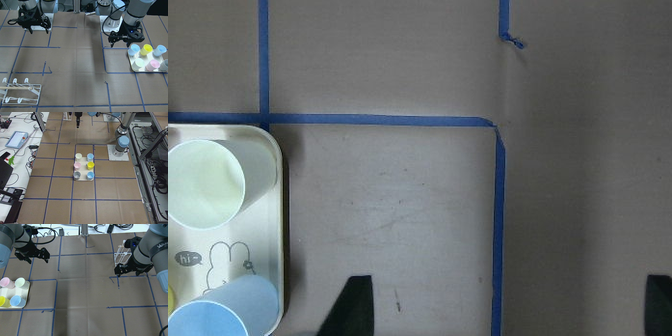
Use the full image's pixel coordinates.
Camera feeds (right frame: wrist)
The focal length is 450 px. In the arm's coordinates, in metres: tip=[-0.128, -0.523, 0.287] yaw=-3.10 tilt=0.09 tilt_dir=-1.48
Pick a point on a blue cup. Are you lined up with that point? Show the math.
Blue cup: pixel (216, 335)
Where the gripper would land: (495, 173)
Offset right in the image ~ -0.274 m
Offset up in the image ~ -0.150 m
Image right, in the arm's axes = (cos(yaw), sin(yaw)) = (cos(-3.10), sin(-3.10)) = (-0.999, -0.042)
Image up, in the arm's axes = (-sin(yaw), cos(yaw)) = (0.042, -0.999)
Move = offset right * image right + offset up * image up = -0.274 * (-0.999, -0.042) + (-0.150) * (0.042, -0.999) = (0.267, 0.161) m
New position = tip + move = (-0.128, -0.523) + (0.267, 0.161) = (0.139, -0.362) m
Distance to move = sqrt(0.267**2 + 0.161**2) = 0.312 m
Lined up (within 0.02 m)? 0.312 >= 0.02, so no
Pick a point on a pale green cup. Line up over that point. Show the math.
Pale green cup: pixel (207, 184)
Where the gripper would land: (495, 173)
Offset right in the image ~ -0.291 m
Offset up in the image ~ -0.006 m
Image right, in the arm's axes = (cos(yaw), sin(yaw)) = (cos(-3.10), sin(-3.10)) = (-0.999, -0.042)
Image up, in the arm's axes = (-sin(yaw), cos(yaw)) = (0.042, -0.999)
Move = offset right * image right + offset up * image up = -0.291 * (-0.999, -0.042) + (-0.006) * (0.042, -0.999) = (0.290, 0.018) m
New position = tip + move = (-0.128, -0.523) + (0.290, 0.018) = (0.162, -0.505) m
Distance to move = sqrt(0.290**2 + 0.018**2) = 0.291 m
Already lined up (within 0.02 m)? 0.291 >= 0.02, so no
